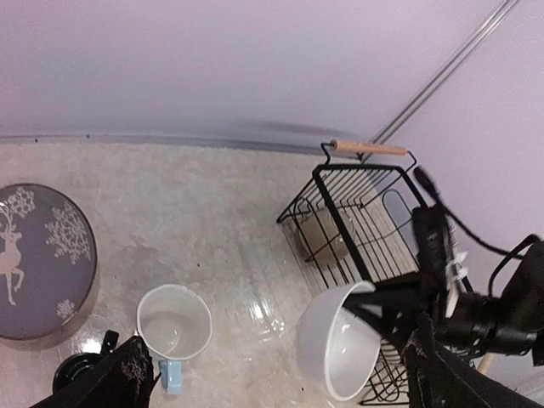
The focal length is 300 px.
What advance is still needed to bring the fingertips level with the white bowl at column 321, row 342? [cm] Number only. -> 9.0
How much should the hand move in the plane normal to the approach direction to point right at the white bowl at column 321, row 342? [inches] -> right by 1.5, down by 4.4
